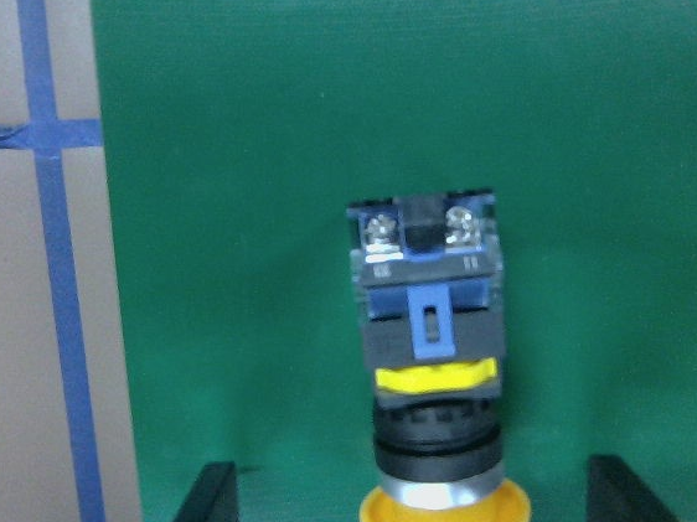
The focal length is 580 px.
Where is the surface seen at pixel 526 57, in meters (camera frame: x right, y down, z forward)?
(0.041, -0.047, 0.133)

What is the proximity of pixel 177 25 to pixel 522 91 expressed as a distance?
0.082m

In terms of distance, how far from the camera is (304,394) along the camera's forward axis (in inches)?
5.70

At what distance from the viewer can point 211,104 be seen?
138 millimetres

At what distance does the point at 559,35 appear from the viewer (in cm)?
13.2

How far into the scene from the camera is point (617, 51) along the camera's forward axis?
0.432 ft

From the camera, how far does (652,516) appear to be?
112 millimetres

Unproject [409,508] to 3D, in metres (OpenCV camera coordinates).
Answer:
(0.014, 0.056, 0.130)

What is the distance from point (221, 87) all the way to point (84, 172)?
0.338ft

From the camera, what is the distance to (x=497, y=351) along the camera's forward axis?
0.123 metres

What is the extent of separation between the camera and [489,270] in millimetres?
121

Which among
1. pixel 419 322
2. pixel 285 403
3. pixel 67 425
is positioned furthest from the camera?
pixel 67 425

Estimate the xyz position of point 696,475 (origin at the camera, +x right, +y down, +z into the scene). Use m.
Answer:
(0.087, 0.054, 0.141)

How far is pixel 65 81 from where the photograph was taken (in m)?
0.212

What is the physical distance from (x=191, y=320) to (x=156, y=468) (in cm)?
4.0

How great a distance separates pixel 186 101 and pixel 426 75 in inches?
2.24

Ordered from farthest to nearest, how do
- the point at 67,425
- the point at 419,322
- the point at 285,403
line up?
the point at 67,425 → the point at 285,403 → the point at 419,322

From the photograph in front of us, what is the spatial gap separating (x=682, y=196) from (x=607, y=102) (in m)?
0.029

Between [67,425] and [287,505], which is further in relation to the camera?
[67,425]

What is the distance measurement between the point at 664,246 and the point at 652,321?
1.9cm

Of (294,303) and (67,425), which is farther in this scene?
(67,425)

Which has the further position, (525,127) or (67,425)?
(67,425)

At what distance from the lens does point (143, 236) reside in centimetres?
14.1
